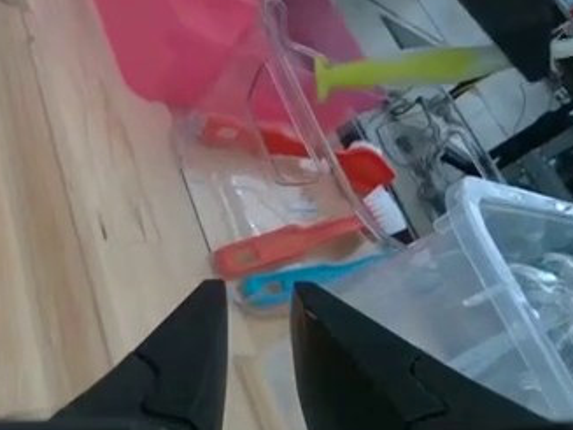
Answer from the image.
The range from the camera to pixel (23, 399) is 21.9 cm.
The image puts pixel (120, 72) at a depth of 38.3 cm.
Between pixel (30, 146) and pixel (125, 113), the greater distance from the camera belongs to pixel (125, 113).
Pixel (65, 2) has a depth from the camera of 38.3 cm.
Pixel (162, 4) is at a depth of 36.1 cm.
Relative to the camera, pixel (41, 88) sits at a depth of 32.0 cm.
